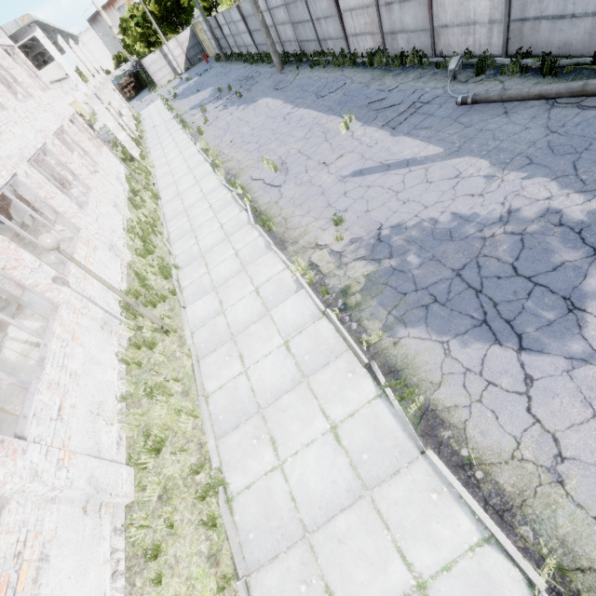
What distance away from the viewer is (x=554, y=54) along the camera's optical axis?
8250mm

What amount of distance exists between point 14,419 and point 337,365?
22.9 feet

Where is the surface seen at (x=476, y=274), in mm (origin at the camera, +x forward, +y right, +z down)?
(5328, 3189, -425)

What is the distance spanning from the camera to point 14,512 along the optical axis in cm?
397

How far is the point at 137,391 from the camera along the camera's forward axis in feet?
23.3

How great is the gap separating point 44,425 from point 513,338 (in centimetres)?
768

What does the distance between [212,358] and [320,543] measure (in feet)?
13.4

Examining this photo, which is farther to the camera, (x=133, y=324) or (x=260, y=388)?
(x=133, y=324)

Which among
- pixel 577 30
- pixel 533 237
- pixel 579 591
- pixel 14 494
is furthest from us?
pixel 577 30

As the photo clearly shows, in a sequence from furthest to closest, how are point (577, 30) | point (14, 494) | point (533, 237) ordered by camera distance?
point (577, 30) → point (533, 237) → point (14, 494)

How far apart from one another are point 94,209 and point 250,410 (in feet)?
38.0

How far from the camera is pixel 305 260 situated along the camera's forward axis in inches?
294

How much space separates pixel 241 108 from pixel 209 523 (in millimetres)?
21057

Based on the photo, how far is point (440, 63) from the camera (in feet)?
35.1

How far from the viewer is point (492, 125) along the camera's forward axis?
7.65m

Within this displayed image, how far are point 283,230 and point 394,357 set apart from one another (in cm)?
511

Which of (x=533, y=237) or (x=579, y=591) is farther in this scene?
(x=533, y=237)

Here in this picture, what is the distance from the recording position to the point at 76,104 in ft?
208

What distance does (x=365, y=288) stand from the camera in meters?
6.16

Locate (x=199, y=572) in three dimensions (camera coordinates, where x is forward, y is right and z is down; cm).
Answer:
(430, -142, 396)

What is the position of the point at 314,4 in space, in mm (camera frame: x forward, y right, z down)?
(15680, 857, -15459)

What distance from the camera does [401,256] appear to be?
20.6ft
